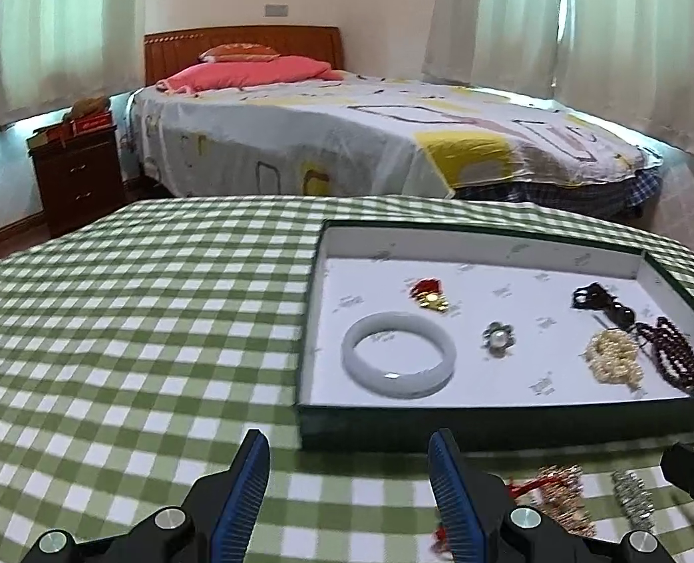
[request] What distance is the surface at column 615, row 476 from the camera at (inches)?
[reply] 6.3 in.
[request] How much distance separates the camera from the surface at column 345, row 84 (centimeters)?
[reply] 177.0 cm.
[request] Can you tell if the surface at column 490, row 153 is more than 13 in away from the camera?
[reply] Yes.
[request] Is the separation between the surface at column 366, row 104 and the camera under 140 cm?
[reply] Yes.
